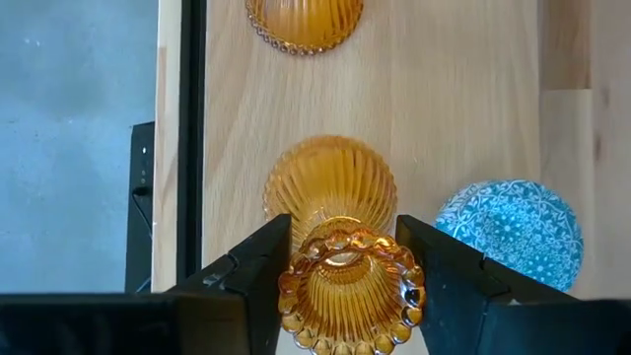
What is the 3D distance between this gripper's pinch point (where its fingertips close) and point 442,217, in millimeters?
60

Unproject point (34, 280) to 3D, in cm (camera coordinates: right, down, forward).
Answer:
(-92.5, 32.4, 103.1)

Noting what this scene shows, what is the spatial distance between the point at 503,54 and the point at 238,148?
15.7 cm

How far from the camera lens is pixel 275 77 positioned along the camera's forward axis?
0.175m

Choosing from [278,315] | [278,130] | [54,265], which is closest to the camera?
[278,315]

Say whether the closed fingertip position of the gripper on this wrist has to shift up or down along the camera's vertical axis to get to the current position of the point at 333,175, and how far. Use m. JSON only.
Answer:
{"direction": "up", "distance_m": 0.021}

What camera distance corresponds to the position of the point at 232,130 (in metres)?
0.173

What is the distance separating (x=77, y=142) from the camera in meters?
1.045

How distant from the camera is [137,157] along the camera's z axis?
0.633 meters

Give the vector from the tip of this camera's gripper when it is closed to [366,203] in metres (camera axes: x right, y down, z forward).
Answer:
(0.007, -0.011, 0.003)

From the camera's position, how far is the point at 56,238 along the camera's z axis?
40.74 inches

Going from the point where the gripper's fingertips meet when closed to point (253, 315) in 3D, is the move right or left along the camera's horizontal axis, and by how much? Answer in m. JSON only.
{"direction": "left", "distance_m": 0.023}

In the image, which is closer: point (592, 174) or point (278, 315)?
point (278, 315)

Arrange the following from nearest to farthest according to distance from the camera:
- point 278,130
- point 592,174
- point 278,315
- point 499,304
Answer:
point 499,304, point 278,315, point 278,130, point 592,174

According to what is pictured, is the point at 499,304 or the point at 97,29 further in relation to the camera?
the point at 97,29

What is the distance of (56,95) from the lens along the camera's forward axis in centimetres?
104.8

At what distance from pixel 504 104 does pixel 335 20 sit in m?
0.104

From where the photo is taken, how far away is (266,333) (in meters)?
0.075

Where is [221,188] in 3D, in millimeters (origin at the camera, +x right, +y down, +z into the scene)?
(-52, 4, 172)

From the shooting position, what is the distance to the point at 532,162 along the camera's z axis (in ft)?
0.579

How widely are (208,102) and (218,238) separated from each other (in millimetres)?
74

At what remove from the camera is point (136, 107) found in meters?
1.053

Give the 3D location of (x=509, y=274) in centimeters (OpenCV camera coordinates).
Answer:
(4.0, 1.9, 6.6)

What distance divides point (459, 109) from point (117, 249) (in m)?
1.161

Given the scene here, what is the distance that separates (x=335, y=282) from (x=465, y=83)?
0.471 feet

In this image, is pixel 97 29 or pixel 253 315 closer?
pixel 253 315

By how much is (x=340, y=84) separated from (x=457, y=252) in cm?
12.3
